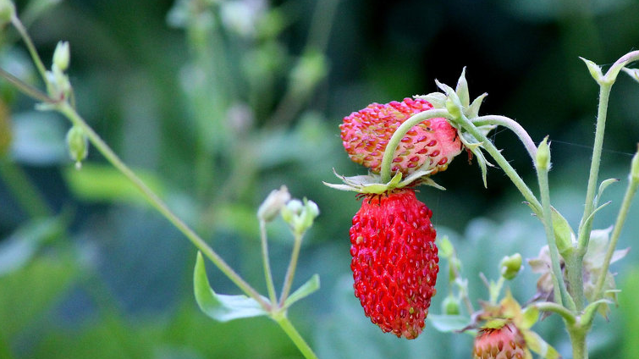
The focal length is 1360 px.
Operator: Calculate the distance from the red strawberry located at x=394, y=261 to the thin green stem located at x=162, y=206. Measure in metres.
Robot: 0.035
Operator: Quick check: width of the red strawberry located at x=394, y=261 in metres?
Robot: 0.011
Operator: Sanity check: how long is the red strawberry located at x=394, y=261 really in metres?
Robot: 0.018
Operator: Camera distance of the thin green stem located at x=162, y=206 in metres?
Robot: 0.183
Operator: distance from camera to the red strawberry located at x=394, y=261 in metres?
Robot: 0.168
